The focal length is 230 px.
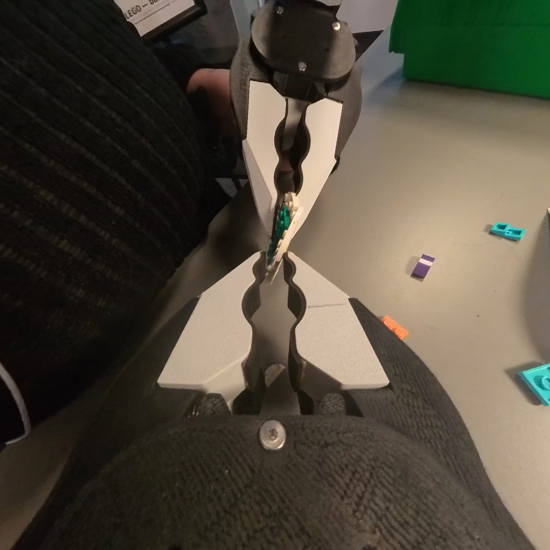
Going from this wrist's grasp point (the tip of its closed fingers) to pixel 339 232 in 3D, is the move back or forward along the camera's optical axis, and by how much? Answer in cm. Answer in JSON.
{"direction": "forward", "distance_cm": 4.4}

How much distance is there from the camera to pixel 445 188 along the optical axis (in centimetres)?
19.3

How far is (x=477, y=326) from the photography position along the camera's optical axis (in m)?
0.14

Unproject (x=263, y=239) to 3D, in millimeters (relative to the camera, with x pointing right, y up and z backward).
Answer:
(-10, 33, -214)

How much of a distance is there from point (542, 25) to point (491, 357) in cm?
27.0

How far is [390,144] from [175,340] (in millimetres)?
270

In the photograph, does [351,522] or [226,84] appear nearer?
[351,522]

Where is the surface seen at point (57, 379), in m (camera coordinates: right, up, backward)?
(-0.113, -0.055, -0.120)

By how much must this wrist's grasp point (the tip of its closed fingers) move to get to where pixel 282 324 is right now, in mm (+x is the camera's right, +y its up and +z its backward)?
(6, -50, -14)

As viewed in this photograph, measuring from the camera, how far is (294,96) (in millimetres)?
170

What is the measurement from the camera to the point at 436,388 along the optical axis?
0.06m

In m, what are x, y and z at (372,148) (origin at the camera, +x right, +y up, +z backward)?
(0.102, 0.132, -0.241)

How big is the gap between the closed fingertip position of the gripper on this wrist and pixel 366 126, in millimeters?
217

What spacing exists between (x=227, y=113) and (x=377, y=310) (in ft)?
0.74

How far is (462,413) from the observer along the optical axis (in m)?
0.12

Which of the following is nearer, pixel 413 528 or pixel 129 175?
pixel 413 528

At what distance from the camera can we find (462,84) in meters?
0.25

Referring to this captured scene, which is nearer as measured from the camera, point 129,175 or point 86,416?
point 129,175

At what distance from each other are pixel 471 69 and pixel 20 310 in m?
0.41

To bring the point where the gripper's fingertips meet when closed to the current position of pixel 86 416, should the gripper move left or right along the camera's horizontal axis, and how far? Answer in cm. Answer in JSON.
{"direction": "left", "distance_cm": 13.7}

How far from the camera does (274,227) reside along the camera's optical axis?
0.499 ft

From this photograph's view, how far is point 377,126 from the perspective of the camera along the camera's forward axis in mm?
258

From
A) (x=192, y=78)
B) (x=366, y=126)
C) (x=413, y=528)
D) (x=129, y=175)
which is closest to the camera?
(x=413, y=528)

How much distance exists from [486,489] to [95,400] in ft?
0.73

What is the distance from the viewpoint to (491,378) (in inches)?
4.85

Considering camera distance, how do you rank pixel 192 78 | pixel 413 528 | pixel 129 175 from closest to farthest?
1. pixel 413 528
2. pixel 129 175
3. pixel 192 78

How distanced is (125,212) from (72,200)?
0.081ft
